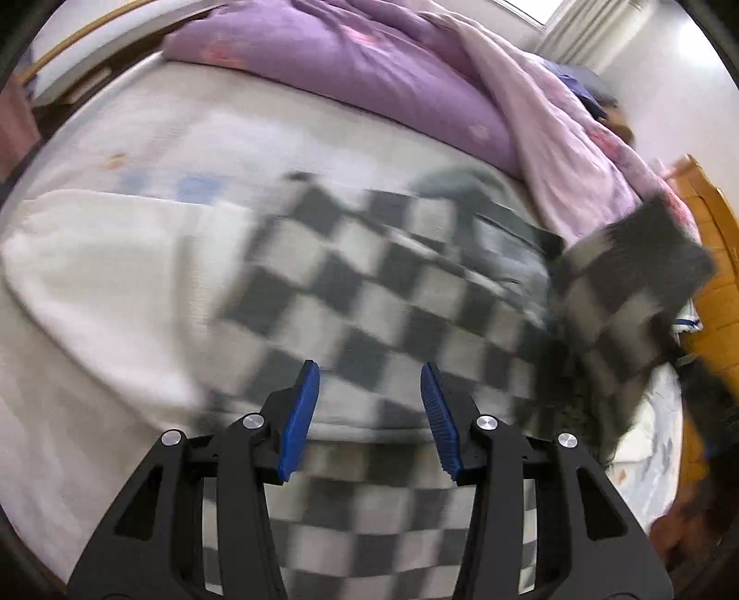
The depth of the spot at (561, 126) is 36.0 centimetres.
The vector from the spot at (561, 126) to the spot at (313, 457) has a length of 62.0 centimetres.
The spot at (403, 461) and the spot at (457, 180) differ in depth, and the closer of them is the spot at (403, 461).
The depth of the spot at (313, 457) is 20.2 centimetres.
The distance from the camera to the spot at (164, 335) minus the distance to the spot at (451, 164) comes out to -19.9 centimetres.
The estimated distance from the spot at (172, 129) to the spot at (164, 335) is 29.0 centimetres.
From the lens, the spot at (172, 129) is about 26.9 centimetres away.
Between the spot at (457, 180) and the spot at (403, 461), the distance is 36.6 centimetres.
